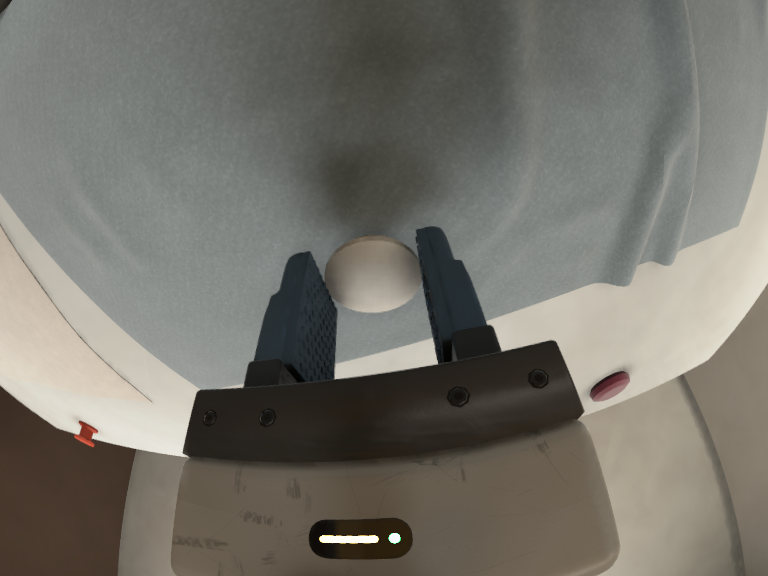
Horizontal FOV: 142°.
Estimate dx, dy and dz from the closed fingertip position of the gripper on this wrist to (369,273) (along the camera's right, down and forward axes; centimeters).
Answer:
(-0.1, 0.0, -0.7)

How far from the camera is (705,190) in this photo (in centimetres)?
13.0

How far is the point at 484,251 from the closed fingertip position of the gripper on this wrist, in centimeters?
7.0

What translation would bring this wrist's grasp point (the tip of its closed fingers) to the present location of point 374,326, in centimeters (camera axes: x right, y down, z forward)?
(-0.1, 3.1, 7.3)

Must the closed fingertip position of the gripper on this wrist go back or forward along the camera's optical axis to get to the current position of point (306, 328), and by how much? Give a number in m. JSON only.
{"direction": "back", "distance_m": 0.030}

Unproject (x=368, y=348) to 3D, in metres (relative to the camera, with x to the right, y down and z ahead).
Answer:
(-0.011, 0.044, 0.221)

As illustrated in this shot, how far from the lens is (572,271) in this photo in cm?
17.9

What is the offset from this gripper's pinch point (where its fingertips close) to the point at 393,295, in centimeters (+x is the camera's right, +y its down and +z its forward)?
(0.9, 0.9, 0.3)

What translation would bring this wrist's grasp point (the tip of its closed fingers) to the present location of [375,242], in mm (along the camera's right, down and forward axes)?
(2, -12, -13)

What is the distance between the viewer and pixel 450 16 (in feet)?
0.27

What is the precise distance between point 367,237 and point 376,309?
0.04 metres

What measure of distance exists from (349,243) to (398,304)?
3.8cm

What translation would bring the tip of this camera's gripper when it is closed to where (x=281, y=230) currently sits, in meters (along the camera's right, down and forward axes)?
(-0.046, -0.023, 0.016)

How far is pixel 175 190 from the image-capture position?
4.83 inches

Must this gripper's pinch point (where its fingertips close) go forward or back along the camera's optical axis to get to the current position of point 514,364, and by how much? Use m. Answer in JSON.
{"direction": "back", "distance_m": 0.069}

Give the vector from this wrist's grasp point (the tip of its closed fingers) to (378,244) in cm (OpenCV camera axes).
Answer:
(0.3, -1.1, -1.3)

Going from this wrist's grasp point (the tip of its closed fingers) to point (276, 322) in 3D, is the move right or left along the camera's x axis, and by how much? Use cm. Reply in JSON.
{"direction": "left", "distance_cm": 2.9}

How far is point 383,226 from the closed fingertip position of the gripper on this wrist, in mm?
31

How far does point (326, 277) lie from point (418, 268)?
0.127 feet

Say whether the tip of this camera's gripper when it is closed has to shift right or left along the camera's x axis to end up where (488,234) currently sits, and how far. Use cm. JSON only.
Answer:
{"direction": "right", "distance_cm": 5.9}
